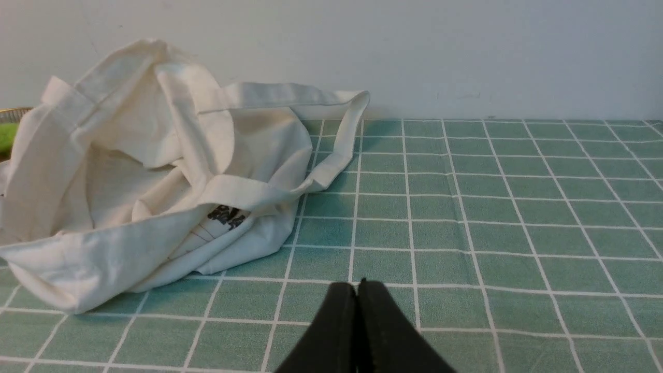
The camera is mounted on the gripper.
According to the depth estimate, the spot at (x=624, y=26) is 51.1 cm from the camera.
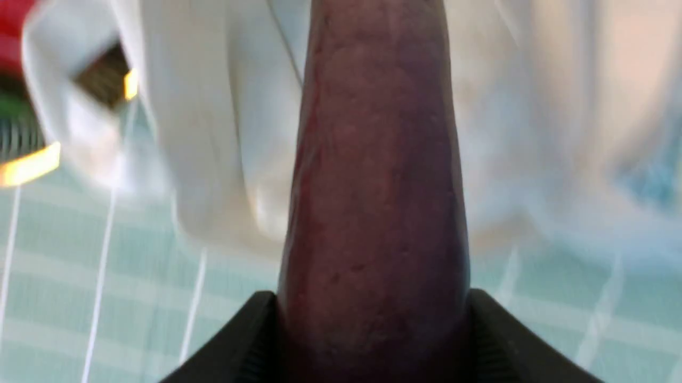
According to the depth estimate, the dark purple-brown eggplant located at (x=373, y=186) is 9.2 cm from the camera.
